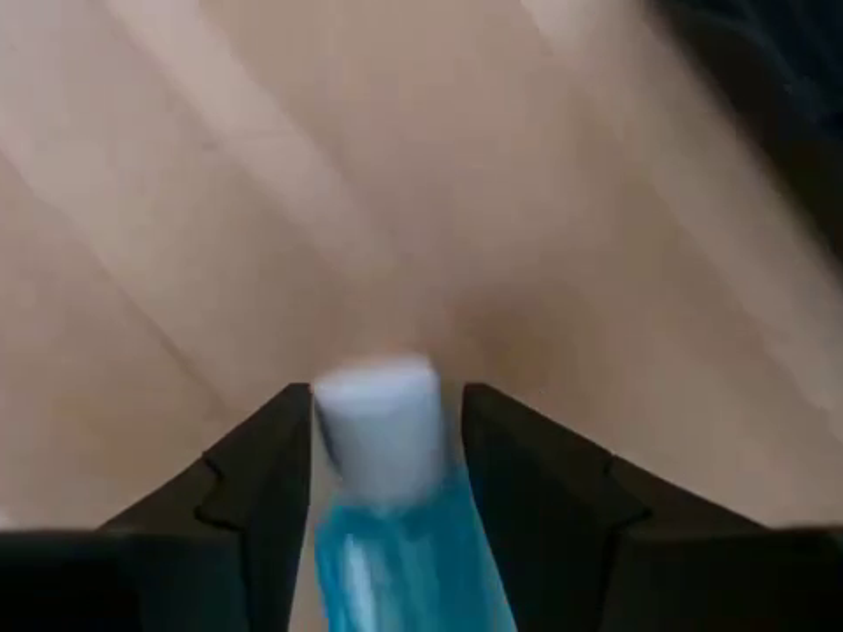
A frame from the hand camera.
please estimate depth for the white cap located at (374, 397)
Roughly is fine.
Its depth is about 11 centimetres.
